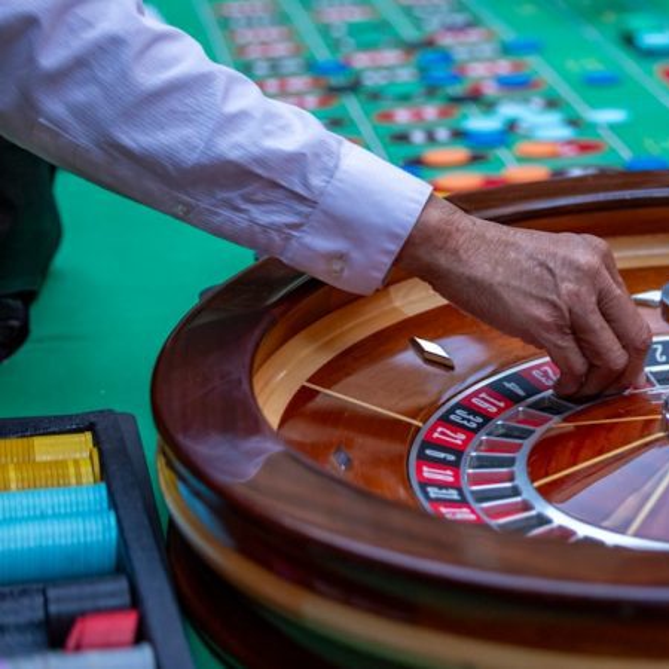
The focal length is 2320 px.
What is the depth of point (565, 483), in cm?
163.2
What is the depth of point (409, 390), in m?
1.774
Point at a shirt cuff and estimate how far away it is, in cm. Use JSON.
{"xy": [359, 222], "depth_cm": 167.8}
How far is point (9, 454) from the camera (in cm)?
167.8
